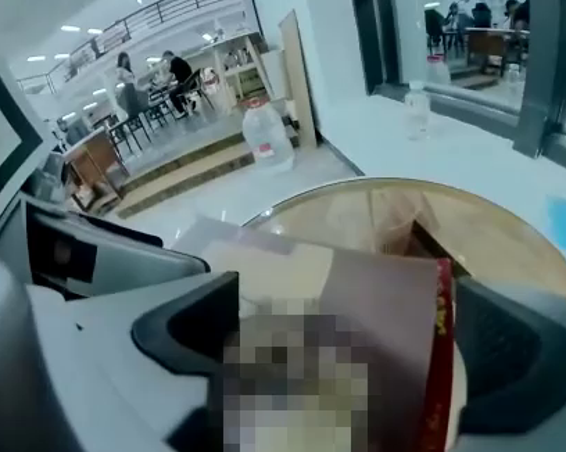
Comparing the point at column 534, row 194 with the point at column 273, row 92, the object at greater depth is the point at column 273, row 92.
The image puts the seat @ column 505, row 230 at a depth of 0.7 feet.
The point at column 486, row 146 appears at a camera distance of 1.2 feet.
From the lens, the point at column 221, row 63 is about 5.6 feet away.
